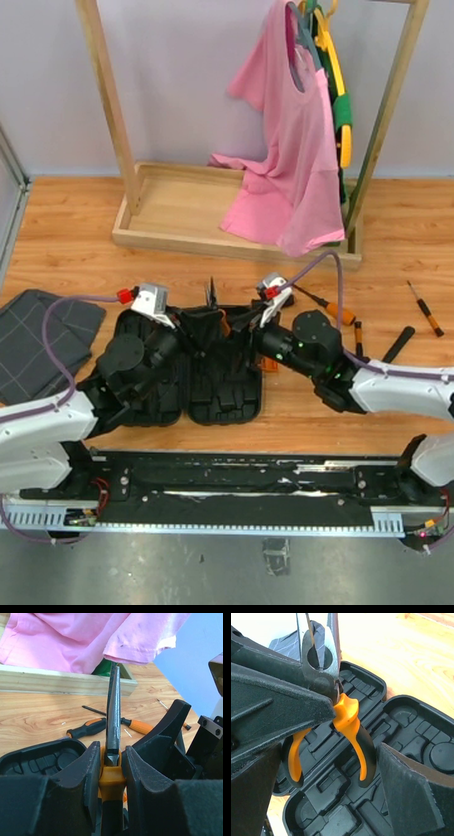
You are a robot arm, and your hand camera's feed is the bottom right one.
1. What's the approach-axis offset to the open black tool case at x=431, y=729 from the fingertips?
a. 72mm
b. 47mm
a
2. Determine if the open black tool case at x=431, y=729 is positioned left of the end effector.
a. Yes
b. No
b
